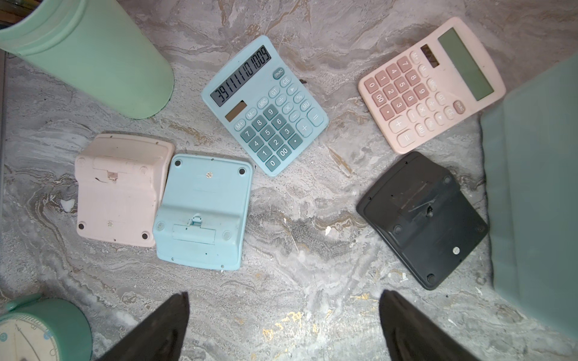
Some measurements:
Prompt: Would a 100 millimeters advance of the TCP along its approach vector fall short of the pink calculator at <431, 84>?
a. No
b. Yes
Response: b

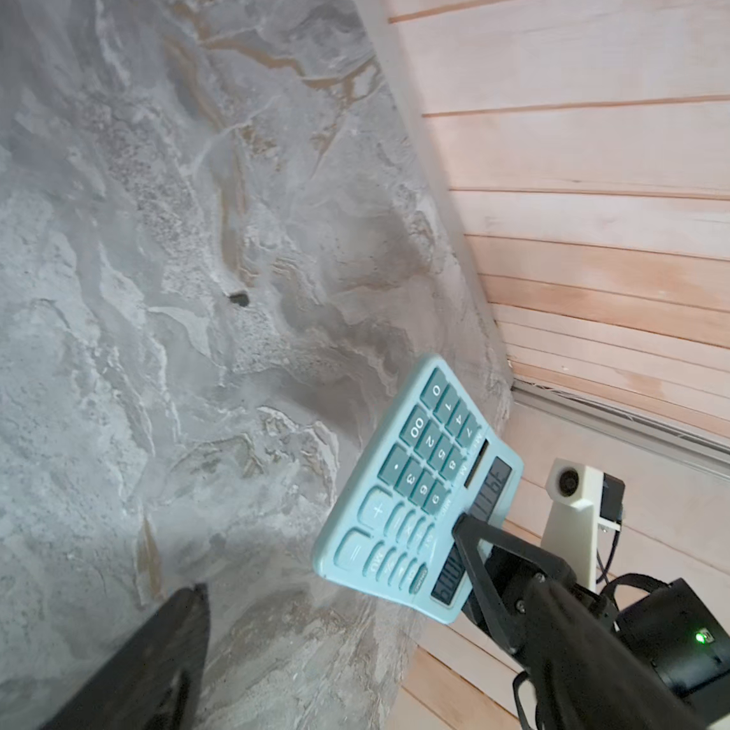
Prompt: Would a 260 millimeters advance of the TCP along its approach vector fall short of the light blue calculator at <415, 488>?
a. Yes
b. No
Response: b

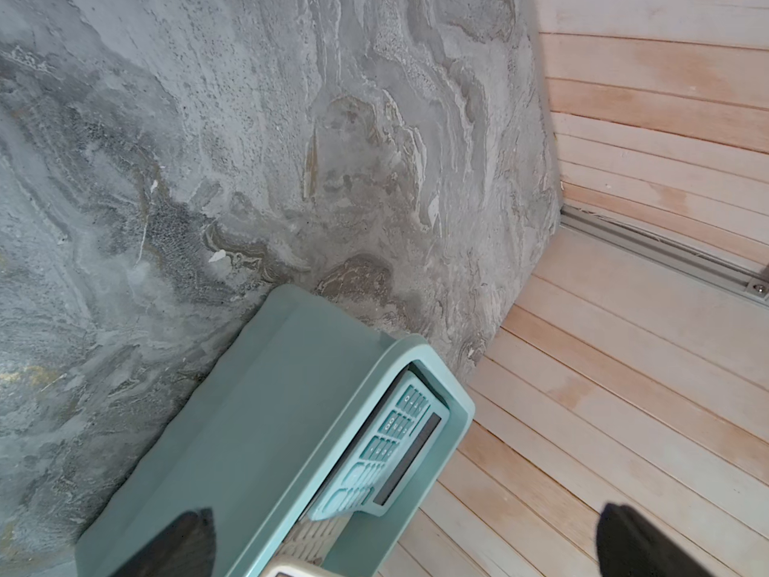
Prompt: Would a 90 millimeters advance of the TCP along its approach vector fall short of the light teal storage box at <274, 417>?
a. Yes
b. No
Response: a

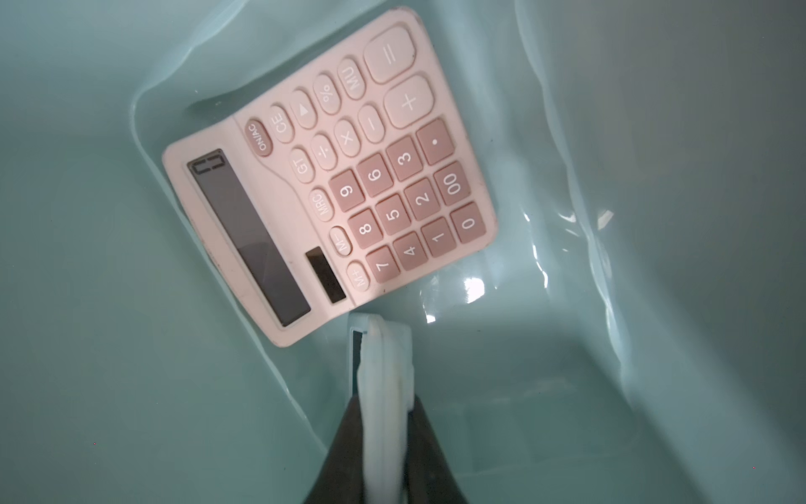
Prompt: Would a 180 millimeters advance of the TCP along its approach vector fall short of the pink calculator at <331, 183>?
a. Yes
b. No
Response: b

